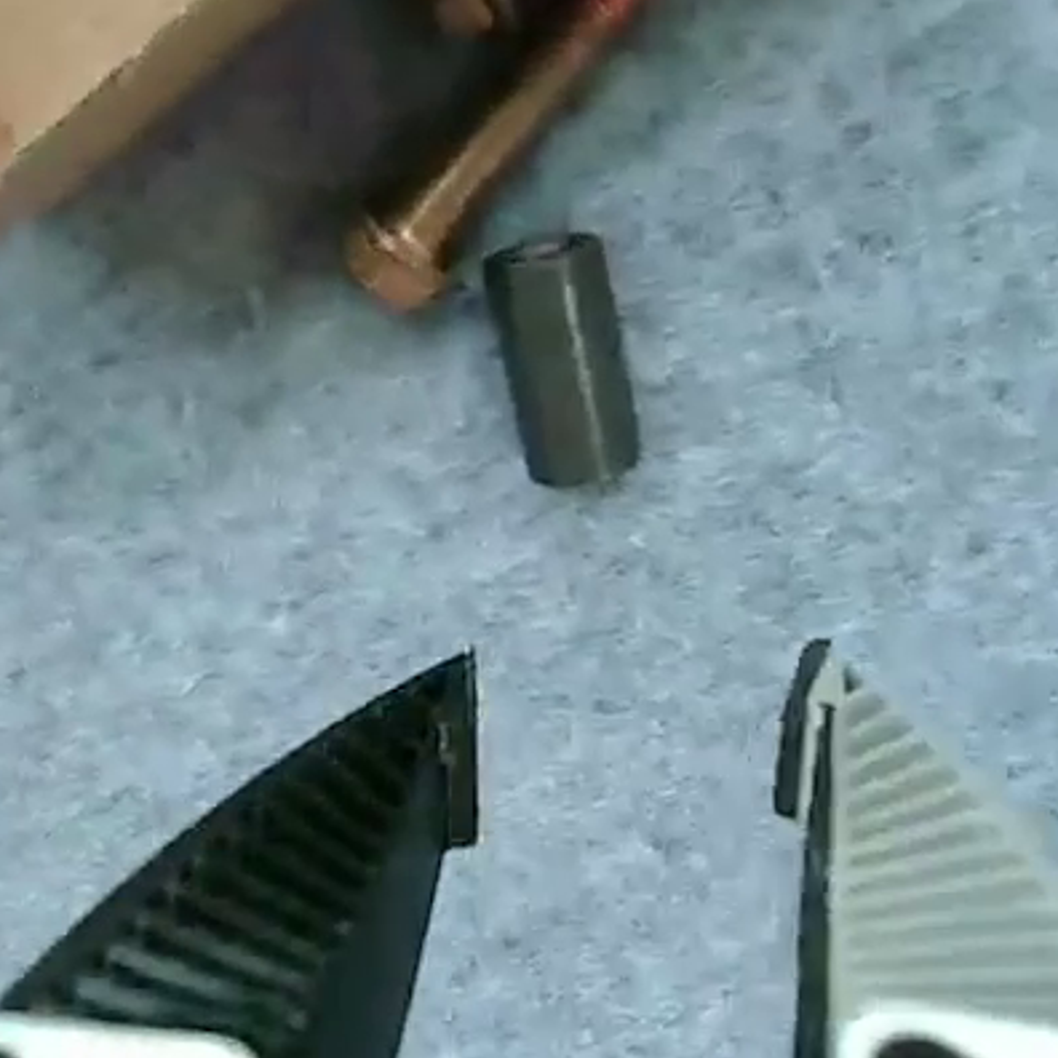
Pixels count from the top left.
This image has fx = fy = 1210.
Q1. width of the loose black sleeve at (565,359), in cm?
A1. 1.7 cm

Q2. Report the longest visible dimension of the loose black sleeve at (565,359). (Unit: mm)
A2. 35 mm

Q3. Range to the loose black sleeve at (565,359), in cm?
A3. 16.4 cm

